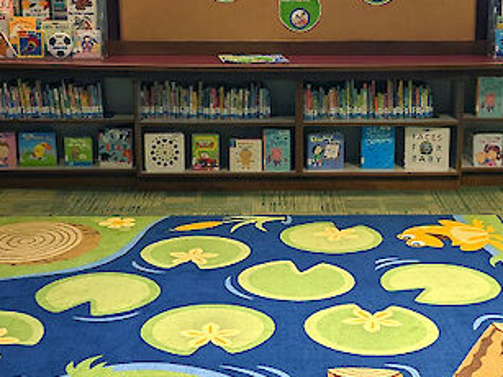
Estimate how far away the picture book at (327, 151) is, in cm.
592.2
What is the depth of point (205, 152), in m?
5.922
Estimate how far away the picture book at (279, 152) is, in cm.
591.4
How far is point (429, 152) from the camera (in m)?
5.902
